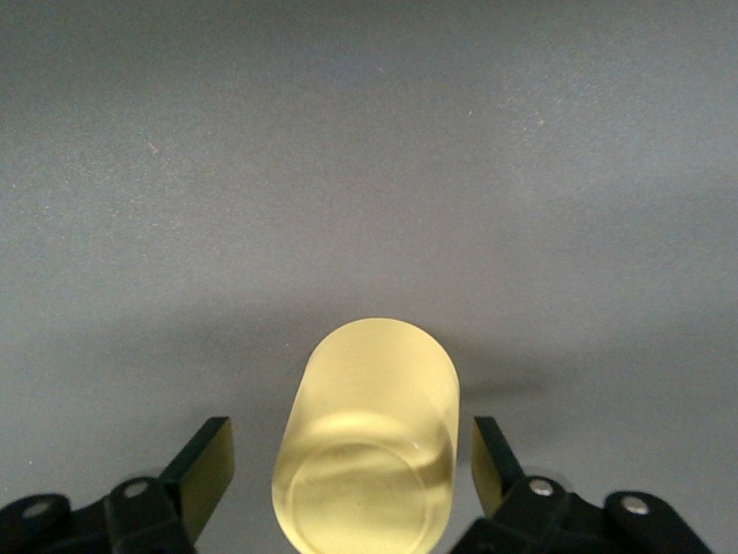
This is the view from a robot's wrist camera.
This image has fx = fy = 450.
(1) What distance separates the yellow cup at (366, 440) from the camera? Reply in plain English.
Solution: Approximately 13.2 cm.
(2) How far off is the surface at (97, 89) from whoever took this picture? Reply in plain English.
Solution: That's 19.9 cm.
(3) In terms of distance from the camera, does the surface at (441, 152) exceed the surface at (334, 453)? Return a boolean.
Solution: true
(4) Straight-line distance, the yellow cup at (366, 440) to the surface at (35, 266)? Reply in plain English.
Solution: I'd say 18.9 cm.
(5) Report the depth value at the surface at (284, 537). Reply in plain English.
Solution: Around 23.1 cm.
(6) Camera-to-surface at (134, 128) range? Reply in plain English.
Solution: Its depth is about 20.1 cm.
(7) Estimate the distance between the camera and the surface at (204, 397). Reply in plain English.
Solution: Maybe 22.1 cm.
(8) Report the depth value at the surface at (35, 266). Reply in plain English.
Solution: Its depth is about 21.4 cm.
